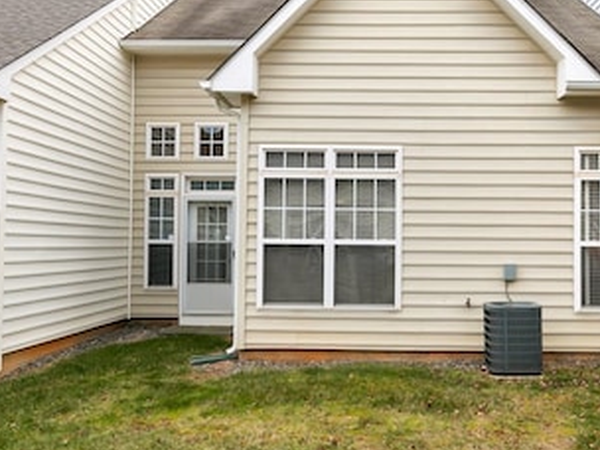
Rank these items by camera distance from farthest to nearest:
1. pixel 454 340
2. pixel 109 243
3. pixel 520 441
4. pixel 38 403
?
pixel 109 243, pixel 454 340, pixel 38 403, pixel 520 441

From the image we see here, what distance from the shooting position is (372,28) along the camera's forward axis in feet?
25.0

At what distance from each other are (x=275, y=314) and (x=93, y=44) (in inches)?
200

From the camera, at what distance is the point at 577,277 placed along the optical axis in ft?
24.0

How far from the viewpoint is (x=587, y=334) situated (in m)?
7.31

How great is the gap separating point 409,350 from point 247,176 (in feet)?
9.42

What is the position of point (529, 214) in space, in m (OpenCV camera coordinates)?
(2.78, -0.13, 7.40)

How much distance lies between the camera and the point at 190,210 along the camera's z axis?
11.1 m

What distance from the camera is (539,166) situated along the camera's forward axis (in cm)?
740

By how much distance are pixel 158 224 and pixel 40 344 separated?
10.4ft

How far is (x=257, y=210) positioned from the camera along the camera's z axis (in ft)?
25.5

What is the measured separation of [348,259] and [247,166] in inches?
65.2

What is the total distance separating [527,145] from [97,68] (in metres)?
6.46

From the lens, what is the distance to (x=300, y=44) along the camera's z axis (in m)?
7.70

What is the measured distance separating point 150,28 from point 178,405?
7367mm

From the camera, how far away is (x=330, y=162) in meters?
7.68

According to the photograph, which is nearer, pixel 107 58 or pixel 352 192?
pixel 352 192

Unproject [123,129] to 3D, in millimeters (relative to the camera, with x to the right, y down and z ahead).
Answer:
(-2883, -1591, 10886)

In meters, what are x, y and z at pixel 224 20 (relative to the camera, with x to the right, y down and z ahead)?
(-1.32, -3.65, 11.52)

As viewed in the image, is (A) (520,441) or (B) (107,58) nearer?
(A) (520,441)

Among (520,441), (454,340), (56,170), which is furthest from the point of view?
(56,170)

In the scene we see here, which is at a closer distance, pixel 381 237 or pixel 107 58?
pixel 381 237

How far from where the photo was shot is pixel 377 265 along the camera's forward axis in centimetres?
763
